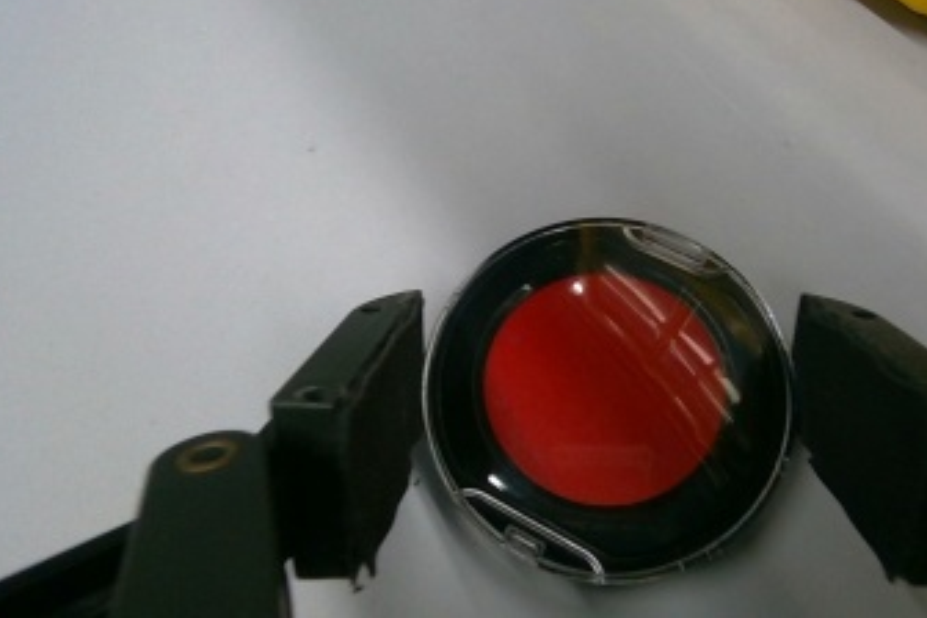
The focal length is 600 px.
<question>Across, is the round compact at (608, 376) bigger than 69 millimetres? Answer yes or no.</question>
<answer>No</answer>
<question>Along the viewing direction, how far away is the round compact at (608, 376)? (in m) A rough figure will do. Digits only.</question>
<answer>0.10</answer>
